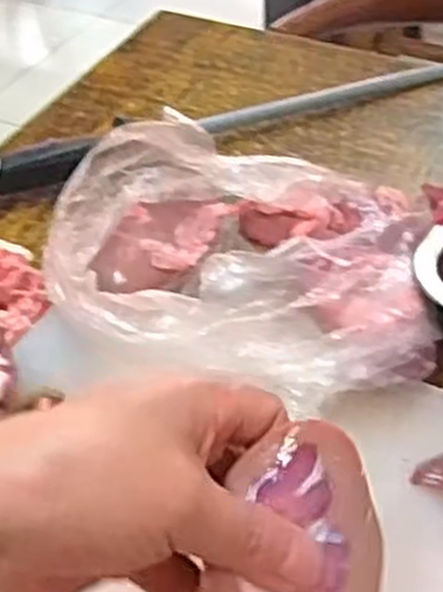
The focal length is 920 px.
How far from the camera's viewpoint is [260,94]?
73.3 cm

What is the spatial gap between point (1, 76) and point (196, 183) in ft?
6.639

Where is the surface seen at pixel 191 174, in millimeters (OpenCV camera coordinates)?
(-19, -75, 561)

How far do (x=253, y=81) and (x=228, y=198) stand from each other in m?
0.208

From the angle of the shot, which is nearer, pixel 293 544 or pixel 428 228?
pixel 293 544

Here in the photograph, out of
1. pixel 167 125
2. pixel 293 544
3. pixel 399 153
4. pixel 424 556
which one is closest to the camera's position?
pixel 293 544

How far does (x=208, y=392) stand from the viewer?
31.4 centimetres

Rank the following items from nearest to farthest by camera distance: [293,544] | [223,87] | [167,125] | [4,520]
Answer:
[4,520], [293,544], [167,125], [223,87]

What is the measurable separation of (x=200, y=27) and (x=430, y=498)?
1.743 ft

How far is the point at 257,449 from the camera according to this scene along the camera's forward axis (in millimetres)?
323

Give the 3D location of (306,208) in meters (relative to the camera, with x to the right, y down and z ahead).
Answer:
(0.053, -0.055, 0.570)

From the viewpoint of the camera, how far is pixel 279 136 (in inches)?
27.06

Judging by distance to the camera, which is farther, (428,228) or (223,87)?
(223,87)

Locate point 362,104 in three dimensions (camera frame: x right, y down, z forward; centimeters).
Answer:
(11.2, -15.2, 72.2)

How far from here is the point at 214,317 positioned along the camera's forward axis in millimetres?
428

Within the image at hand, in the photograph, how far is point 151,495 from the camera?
27.3cm

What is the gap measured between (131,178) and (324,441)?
26.9 centimetres

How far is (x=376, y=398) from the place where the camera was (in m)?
0.474

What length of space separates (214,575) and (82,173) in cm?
24.9

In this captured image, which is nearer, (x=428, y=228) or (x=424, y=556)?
(x=424, y=556)

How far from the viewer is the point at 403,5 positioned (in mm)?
933

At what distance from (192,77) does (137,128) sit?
275mm

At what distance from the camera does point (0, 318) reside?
20.03 inches
